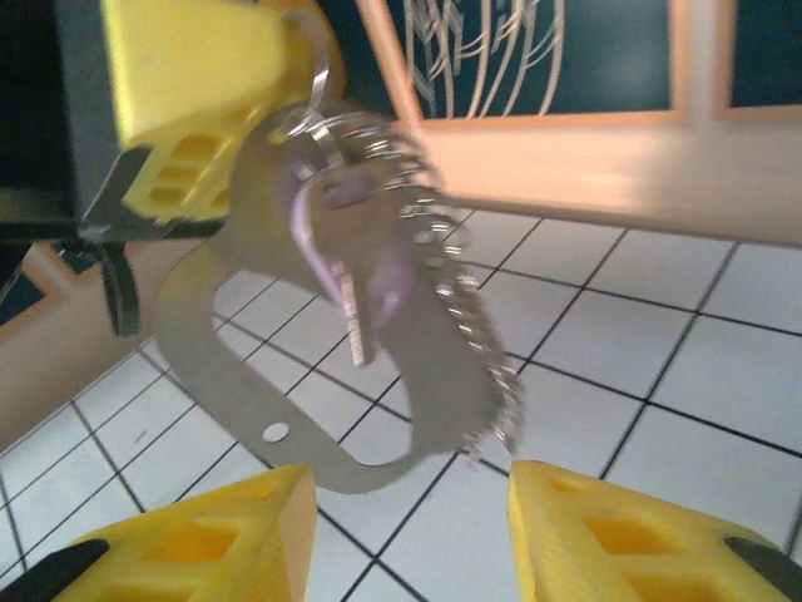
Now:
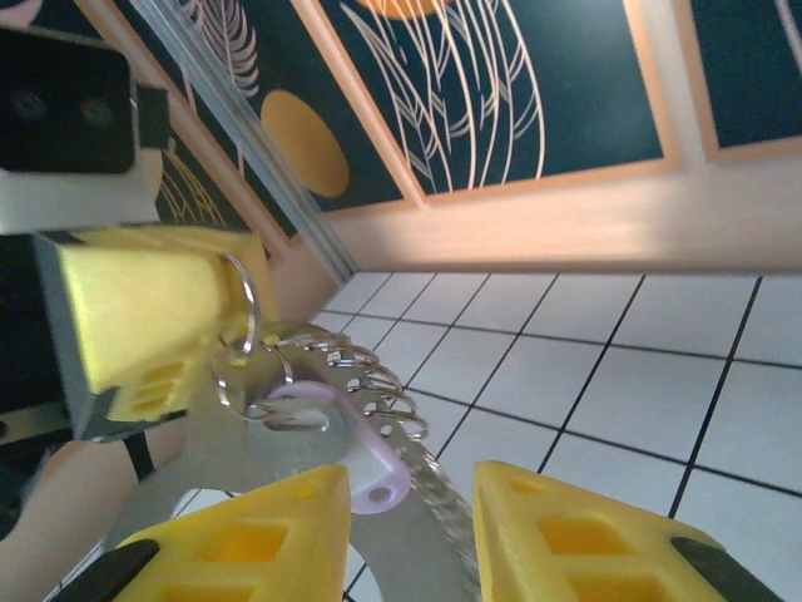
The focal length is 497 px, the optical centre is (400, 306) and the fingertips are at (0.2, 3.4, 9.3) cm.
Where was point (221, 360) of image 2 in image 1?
[269, 133]
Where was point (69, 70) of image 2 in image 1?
out of view
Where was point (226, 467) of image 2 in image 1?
[267, 250]
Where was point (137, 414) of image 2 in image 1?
[151, 206]
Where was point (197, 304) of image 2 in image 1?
[259, 62]
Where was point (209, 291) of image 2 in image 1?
[273, 51]
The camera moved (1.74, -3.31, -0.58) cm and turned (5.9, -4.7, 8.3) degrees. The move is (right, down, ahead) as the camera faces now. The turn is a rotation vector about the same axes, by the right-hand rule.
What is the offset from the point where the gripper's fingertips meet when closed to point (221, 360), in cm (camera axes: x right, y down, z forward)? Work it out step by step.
In image 1: (269, 133)
Lens distortion: small
With the camera's turn undone = (269, 133) rotated by (-5.9, 4.7, -8.3) degrees = (296, 208)
Parallax in y = 208 - 360 = -152 px
Pixels from centre = 208 - 306 = -98 px
Depth = (focal length * move down - pixels from centre * move ahead) / parallax = (497 * (-3.31) - (-98) * (-0.58)) / (-152) = (-1645.07 - 56.84) / (-152) = -1701.91 / (-152) = 11.2 cm
Right of the camera = (x - centre x) * depth / focal length = (221 - 400) * 11.2 / 497 = -4.0 cm
Down from the camera = (y - centre y) * depth / focal length = (360 - 306) * 11.2 / 497 = 1.2 cm
From the fingertips = (right, down, depth) - fingertips = (-4.0, 1.2, 11.2) - (0.2, 3.4, 9.3) = (-4.2, -2.2, 1.9) cm
Between the fingers? no
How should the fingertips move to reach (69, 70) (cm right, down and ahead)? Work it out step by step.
In image 1: out of view, so can't triangulate
Estimated depth ~ 15.2 cm
Right of the camera ~ -10.3 cm
Down from the camera ~ -7.3 cm
From the fingertips = (right, down, depth) - fingertips = (-10.3, -7.3, 15.2) - (0.2, 3.4, 9.3) = (-10.5, -10.7, 5.9) cm
Between the fingers? no
